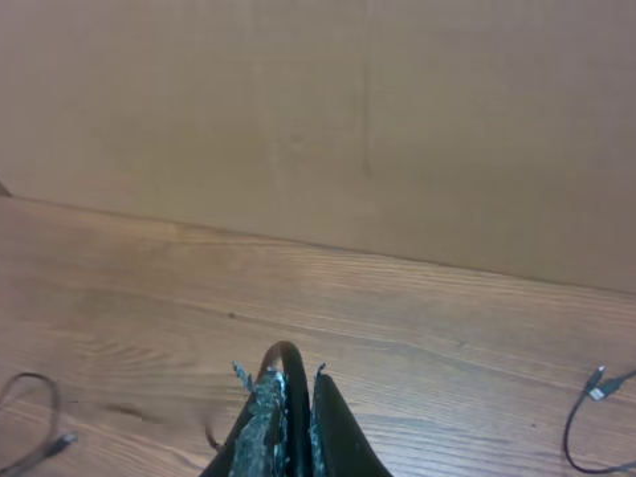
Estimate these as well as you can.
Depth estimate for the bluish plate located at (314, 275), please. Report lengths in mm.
not in the image
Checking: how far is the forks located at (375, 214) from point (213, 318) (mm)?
forks not visible
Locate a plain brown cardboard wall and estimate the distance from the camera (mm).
(418, 119), 531 millimeters
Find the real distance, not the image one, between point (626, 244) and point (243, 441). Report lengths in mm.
677 millimeters
